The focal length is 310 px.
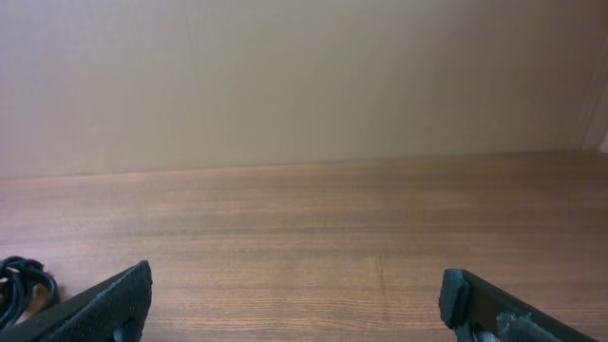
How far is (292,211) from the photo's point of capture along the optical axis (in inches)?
18.71

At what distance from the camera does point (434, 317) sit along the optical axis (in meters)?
0.29

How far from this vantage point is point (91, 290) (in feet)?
0.24

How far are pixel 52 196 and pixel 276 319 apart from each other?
0.55 m

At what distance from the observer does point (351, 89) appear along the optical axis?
56.9 cm

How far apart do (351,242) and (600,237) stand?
30.0 cm

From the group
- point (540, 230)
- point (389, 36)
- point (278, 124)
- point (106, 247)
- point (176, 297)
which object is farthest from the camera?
point (278, 124)

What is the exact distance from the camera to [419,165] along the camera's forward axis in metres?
0.59

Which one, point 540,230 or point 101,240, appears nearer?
point 540,230

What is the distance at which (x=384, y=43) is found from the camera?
529 mm

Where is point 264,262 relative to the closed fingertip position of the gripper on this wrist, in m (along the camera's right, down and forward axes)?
(-0.044, 0.079, 0.283)

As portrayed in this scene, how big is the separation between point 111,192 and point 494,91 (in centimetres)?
73.7

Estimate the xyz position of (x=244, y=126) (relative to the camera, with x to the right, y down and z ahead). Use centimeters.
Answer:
(-11.2, -8.6, 61.1)

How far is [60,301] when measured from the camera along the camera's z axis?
344mm

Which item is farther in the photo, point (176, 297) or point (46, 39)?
point (46, 39)

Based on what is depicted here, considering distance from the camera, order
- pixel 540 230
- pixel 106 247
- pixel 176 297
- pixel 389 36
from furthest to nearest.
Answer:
pixel 389 36 > pixel 106 247 > pixel 540 230 > pixel 176 297

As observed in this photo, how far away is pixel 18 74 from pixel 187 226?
0.48 metres

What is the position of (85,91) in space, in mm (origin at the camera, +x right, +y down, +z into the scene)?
(-419, -153, 595)

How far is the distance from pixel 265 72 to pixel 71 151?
459 mm

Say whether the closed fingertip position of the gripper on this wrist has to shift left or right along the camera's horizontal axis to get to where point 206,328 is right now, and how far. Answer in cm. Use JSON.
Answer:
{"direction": "left", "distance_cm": 9.2}

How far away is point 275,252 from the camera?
15.45 inches

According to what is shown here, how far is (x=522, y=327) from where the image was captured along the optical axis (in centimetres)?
6.4

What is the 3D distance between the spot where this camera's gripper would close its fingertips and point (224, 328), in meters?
0.25

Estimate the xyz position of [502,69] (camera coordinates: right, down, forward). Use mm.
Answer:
(355, -177, 538)

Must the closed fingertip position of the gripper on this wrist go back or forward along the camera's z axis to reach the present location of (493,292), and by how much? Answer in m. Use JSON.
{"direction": "back", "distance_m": 0.020}

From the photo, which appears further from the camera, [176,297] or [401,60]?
[401,60]

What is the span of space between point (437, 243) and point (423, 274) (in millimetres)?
61
